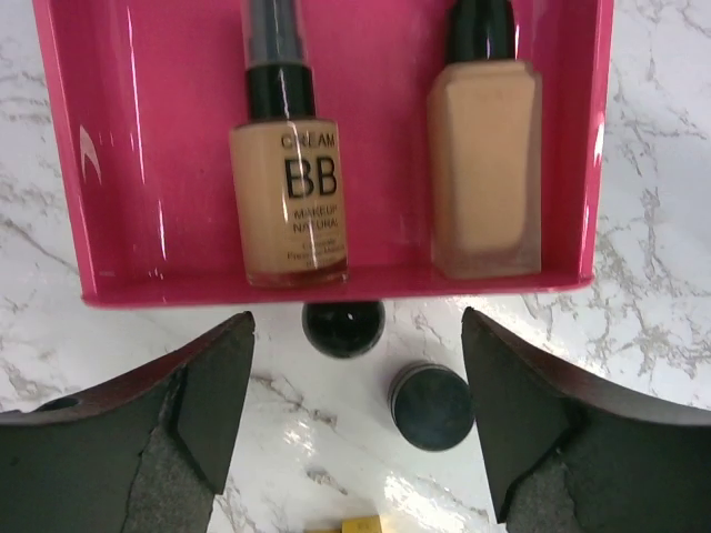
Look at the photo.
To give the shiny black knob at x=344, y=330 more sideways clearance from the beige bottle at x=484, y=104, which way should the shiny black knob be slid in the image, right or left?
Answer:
Left
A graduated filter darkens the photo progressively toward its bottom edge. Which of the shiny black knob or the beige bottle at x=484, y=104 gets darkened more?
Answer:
The shiny black knob
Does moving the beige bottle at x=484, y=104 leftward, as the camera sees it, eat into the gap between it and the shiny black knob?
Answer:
Yes
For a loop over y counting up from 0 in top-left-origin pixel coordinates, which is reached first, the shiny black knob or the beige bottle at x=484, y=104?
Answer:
The beige bottle
